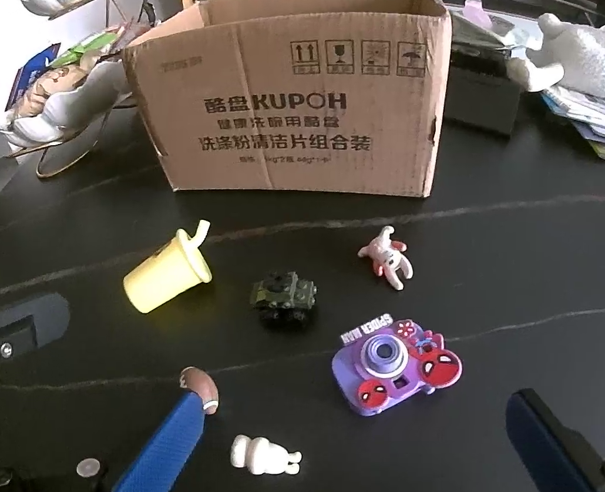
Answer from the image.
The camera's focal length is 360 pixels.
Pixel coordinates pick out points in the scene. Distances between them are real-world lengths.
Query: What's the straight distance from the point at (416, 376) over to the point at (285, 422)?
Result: 76mm
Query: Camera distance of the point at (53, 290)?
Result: 280mm
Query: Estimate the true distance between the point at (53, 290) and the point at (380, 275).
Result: 292mm
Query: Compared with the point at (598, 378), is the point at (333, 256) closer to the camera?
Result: nope
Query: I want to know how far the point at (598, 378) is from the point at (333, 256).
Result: 201mm
